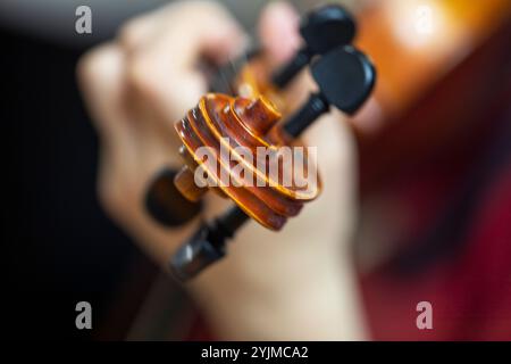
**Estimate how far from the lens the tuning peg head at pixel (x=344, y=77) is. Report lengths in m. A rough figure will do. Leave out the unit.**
0.31

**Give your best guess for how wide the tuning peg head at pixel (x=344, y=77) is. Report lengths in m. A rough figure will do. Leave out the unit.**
0.02

